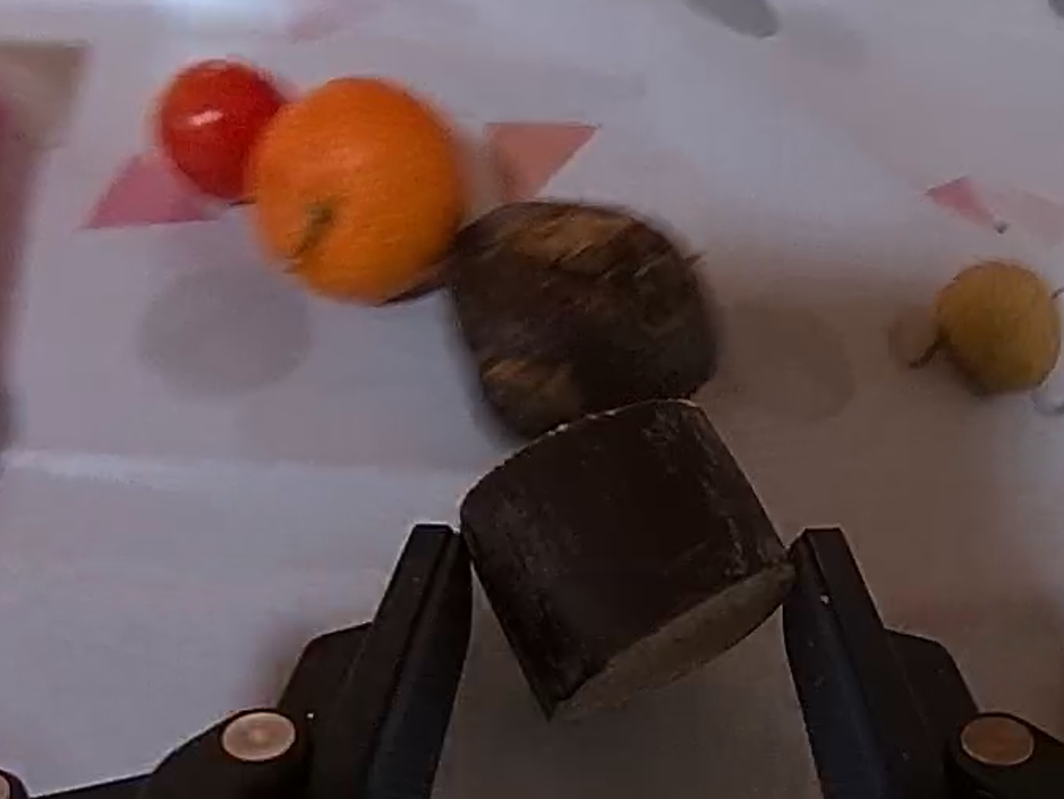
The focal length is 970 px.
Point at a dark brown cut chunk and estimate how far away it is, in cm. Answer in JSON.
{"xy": [625, 549], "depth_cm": 10.4}
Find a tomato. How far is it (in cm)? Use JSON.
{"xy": [217, 122], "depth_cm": 16.9}
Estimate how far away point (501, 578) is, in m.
0.107
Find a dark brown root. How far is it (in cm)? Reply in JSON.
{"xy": [593, 312], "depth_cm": 15.5}
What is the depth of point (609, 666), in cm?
9.8
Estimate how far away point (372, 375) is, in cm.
16.5
